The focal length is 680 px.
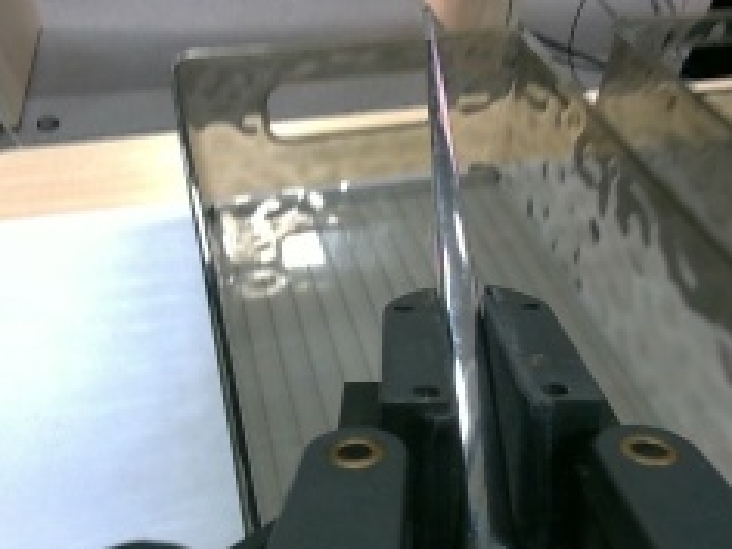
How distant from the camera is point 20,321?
27.7cm

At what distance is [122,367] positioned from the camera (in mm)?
260

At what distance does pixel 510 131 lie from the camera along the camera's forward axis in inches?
12.91

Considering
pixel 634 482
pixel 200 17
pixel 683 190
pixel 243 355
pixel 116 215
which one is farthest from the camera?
pixel 200 17

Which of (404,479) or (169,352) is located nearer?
(404,479)

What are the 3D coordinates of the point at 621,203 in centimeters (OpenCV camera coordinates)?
(9.5, -2.6, 24.4)

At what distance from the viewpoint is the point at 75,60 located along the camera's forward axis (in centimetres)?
181.1

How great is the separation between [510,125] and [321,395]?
165mm

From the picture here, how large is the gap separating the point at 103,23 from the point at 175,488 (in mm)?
2035

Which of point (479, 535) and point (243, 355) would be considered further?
point (243, 355)

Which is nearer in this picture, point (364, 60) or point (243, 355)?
point (243, 355)

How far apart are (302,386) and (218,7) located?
205.4cm

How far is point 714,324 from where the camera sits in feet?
0.670

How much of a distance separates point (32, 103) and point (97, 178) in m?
1.468

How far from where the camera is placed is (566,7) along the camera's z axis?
1.964m

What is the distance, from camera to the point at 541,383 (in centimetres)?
7.8

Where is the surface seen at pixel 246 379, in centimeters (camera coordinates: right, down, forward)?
(-4.4, 3.9, 25.3)

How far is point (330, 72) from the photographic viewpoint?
30.0 centimetres

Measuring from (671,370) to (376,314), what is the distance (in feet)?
0.377

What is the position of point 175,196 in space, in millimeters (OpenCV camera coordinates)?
(-96, -39, 351)

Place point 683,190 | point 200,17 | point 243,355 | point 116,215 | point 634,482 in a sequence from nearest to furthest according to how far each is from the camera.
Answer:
point 634,482 → point 243,355 → point 683,190 → point 116,215 → point 200,17

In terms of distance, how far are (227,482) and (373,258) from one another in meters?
0.120

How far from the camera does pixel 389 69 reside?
30.2 cm
